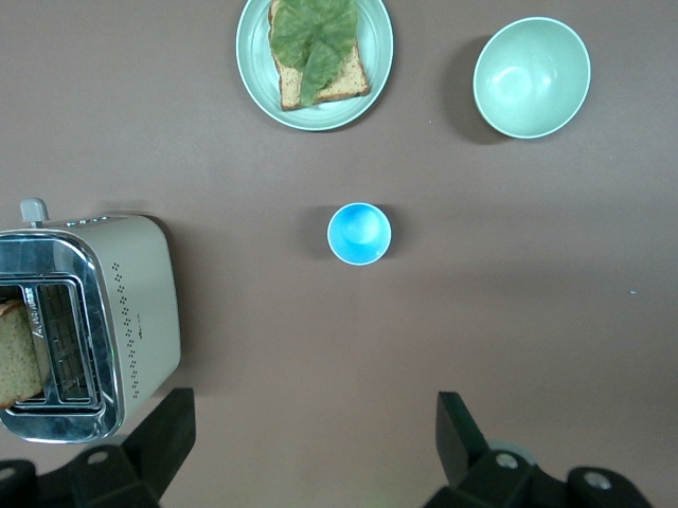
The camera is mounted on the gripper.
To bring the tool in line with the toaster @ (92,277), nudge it left.
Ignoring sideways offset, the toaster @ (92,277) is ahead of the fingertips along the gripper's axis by 26.8 centimeters.
